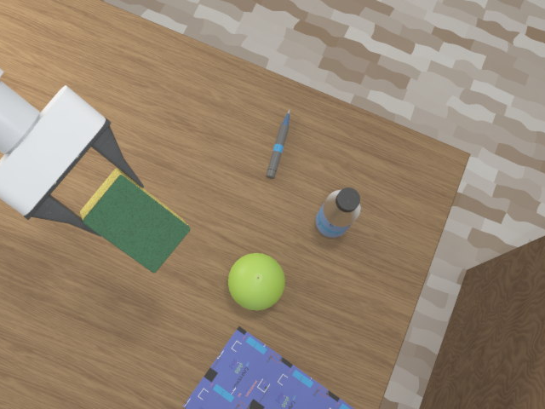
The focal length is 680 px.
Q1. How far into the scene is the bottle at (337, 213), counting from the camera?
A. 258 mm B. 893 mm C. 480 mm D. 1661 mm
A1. B

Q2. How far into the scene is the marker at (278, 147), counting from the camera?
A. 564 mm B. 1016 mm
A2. B

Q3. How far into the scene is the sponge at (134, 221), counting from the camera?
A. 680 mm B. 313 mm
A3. A

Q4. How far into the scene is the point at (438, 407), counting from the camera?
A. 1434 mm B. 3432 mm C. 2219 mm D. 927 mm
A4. A

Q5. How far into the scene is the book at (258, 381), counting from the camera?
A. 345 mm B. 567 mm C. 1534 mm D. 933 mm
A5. D

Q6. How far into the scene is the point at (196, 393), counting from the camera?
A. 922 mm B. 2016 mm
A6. A

